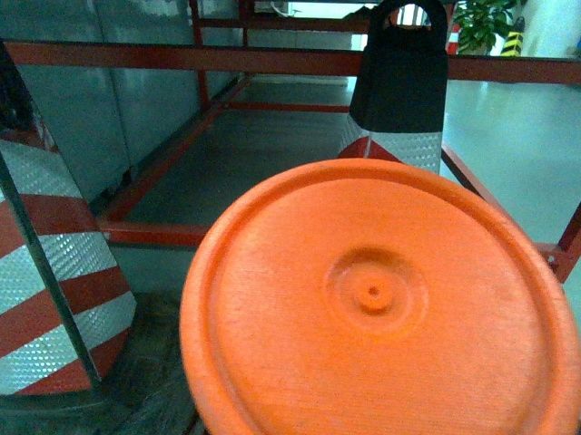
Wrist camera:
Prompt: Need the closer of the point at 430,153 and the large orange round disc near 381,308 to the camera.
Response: The closer one is the large orange round disc near 381,308.

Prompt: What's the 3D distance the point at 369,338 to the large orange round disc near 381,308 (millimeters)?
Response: The distance is about 11 millimeters.

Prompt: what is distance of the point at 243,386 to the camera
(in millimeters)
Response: It's about 104 millimeters away.

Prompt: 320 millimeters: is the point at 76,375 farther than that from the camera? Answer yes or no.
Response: Yes

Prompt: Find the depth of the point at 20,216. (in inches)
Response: About 17.8 inches.

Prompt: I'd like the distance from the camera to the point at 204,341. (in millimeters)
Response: Maybe 111 millimeters.

